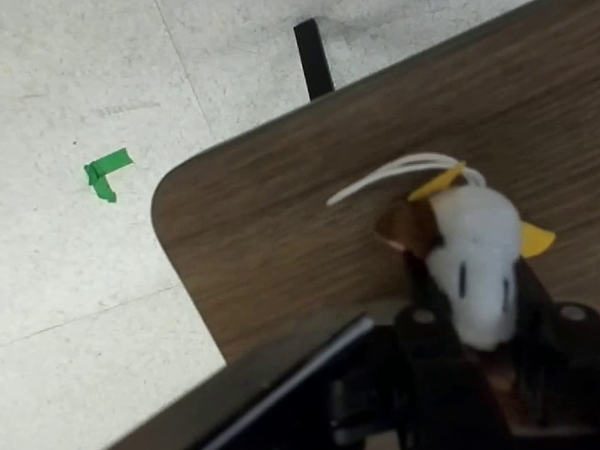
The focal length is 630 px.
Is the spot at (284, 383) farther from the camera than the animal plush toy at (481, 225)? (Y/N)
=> N
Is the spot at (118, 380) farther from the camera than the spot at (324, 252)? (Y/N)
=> Y
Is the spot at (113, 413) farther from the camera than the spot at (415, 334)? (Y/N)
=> Y
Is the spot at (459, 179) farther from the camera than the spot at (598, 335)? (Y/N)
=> Y
